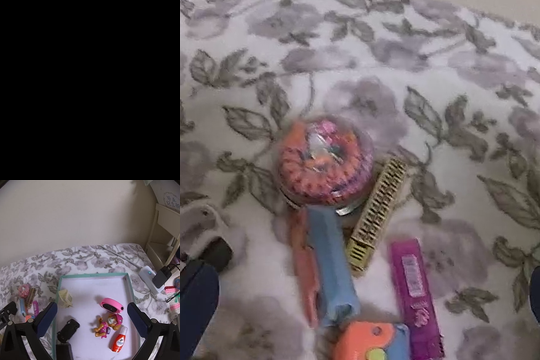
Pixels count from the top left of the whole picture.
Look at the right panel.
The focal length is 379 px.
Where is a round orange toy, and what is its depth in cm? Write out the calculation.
Pixel: (324, 165)
Opposite edges: (277, 163), (374, 163)
Size in pixels = 374 - 277 = 97 px
Actual size ≈ 6.4 cm
Distance = focal length × actual size / size in pixels = 379 × 6.4 / 97 = 25.0 cm
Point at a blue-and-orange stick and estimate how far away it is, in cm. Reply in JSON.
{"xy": [327, 270], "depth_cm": 19.6}
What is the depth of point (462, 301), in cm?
22.7
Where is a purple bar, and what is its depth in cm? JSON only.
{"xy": [417, 301], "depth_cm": 21.7}
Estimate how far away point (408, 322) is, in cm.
20.9
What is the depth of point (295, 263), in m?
0.234
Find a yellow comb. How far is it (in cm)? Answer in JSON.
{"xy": [378, 218], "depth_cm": 23.7}
